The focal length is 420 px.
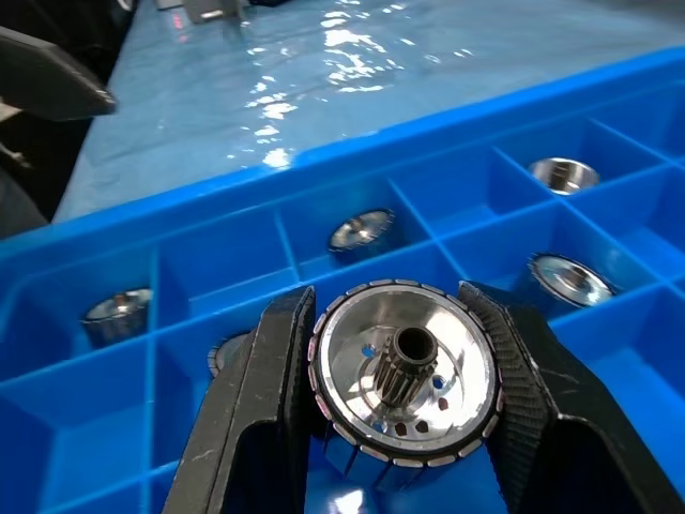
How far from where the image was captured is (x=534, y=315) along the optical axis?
0.081 meters

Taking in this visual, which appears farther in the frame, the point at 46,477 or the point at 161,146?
the point at 161,146

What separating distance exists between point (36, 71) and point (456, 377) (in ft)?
0.557

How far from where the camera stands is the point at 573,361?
0.069 m

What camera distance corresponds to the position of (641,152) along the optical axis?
18.6 cm

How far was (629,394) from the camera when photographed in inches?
5.45

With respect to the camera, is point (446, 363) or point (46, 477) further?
point (46, 477)

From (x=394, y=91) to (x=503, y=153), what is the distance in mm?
196

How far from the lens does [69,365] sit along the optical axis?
0.141 meters

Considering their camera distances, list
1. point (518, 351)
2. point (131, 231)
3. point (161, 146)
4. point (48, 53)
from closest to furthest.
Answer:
point (518, 351) → point (48, 53) → point (131, 231) → point (161, 146)

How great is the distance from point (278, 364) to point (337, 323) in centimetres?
1.8

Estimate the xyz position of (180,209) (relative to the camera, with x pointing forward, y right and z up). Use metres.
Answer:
(0.171, -0.064, 0.020)

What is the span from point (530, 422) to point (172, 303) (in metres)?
0.147

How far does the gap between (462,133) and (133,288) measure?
16.1 centimetres

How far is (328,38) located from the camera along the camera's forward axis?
0.502m

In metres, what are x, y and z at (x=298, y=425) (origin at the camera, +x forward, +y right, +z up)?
(0.070, -0.006, -0.028)

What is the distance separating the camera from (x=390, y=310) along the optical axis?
90mm

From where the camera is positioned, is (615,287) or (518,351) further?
(615,287)

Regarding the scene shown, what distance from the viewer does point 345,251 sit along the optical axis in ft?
0.576

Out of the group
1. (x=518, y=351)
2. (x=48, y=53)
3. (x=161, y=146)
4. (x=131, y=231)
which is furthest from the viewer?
(x=161, y=146)

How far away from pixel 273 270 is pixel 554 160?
0.141 m

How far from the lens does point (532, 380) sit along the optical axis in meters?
0.067

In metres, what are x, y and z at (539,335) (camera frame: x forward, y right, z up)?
(0.075, 0.037, -0.014)
